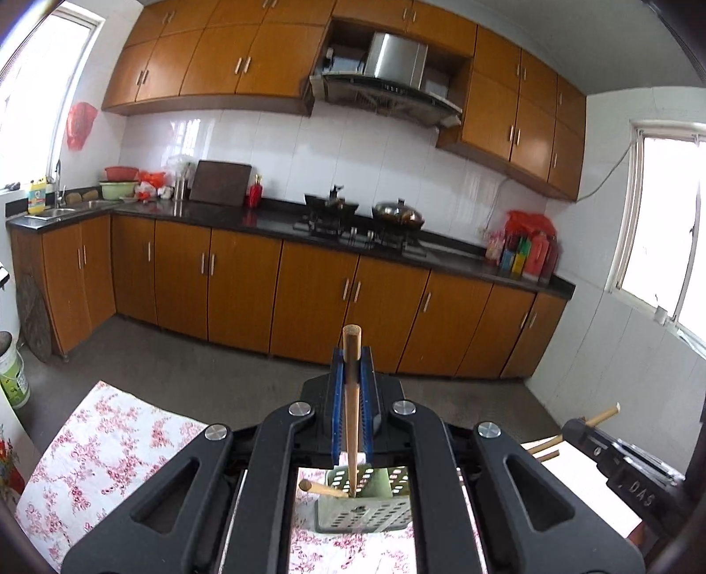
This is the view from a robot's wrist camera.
- Which of the spot at pixel x=262, y=503 and the spot at pixel x=470, y=206 is at the greater distance from the camera?
= spot at pixel x=470, y=206
- What's nearer the camera in this picture, the spot at pixel x=215, y=130 or the spot at pixel x=153, y=261?
= spot at pixel x=153, y=261
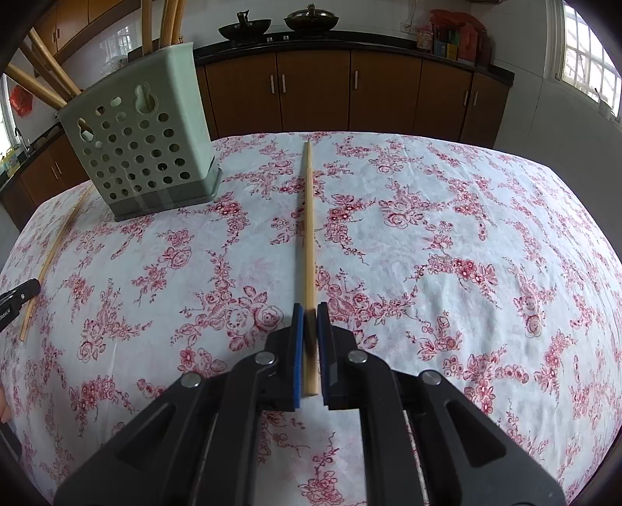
- Which of the spot at pixel x=312, y=398 and the spot at pixel x=407, y=183 is at the greater distance from the camera?
= spot at pixel x=407, y=183
- What's nearer the camera in this picture, the spot at pixel x=174, y=80 or the spot at pixel x=128, y=232?
= spot at pixel x=174, y=80
